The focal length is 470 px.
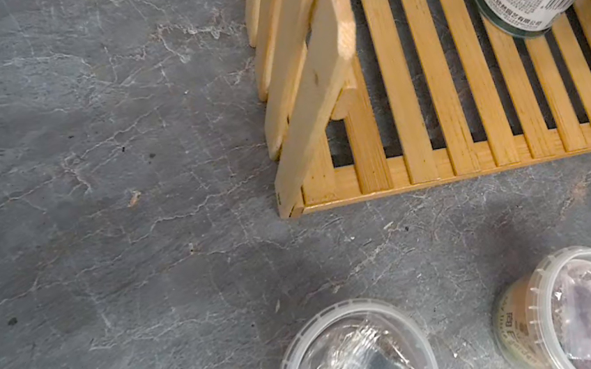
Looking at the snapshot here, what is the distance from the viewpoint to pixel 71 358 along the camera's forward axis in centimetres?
24.9

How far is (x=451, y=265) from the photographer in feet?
0.918

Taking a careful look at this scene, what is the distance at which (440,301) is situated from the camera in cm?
27.2

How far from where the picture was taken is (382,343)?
0.202m

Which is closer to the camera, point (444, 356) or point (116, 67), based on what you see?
point (444, 356)

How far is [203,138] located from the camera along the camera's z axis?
0.287 m

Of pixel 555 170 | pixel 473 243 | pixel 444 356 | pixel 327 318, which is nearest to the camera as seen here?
pixel 327 318

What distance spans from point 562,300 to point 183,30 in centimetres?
26.5

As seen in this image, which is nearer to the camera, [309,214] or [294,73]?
[294,73]

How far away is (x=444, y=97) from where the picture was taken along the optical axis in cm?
29.3

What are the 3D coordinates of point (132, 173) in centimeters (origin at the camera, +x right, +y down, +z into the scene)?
(-8.2, -0.7, 27.7)

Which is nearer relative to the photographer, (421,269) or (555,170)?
(421,269)

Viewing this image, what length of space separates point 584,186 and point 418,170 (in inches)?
5.65

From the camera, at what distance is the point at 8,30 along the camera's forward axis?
29.4cm

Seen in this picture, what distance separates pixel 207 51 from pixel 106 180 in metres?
0.092

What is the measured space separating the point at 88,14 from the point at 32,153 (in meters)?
0.084

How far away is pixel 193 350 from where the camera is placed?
253 mm

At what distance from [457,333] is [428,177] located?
0.088 meters

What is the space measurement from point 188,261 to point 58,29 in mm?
147

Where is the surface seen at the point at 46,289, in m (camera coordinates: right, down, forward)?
(-0.112, 0.045, 0.256)

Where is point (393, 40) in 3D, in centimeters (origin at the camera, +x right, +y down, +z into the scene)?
(6.7, -9.1, 30.1)

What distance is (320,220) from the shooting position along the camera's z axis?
0.280 metres

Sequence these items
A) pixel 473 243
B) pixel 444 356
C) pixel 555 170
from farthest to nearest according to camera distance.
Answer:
pixel 555 170 > pixel 473 243 > pixel 444 356
